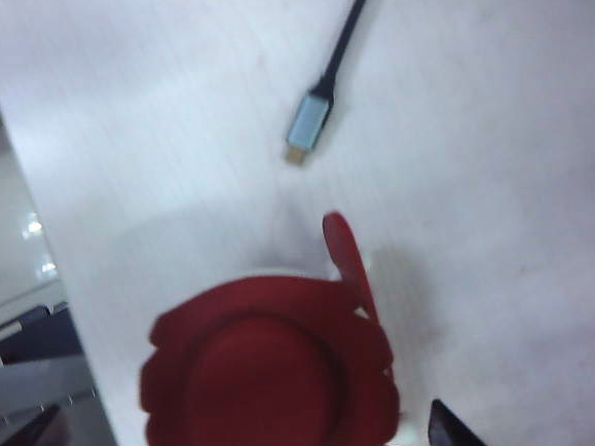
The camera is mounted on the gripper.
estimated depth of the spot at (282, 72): 193 mm.
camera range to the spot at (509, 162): 181 mm.
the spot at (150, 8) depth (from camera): 202 mm.
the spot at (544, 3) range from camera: 190 mm.
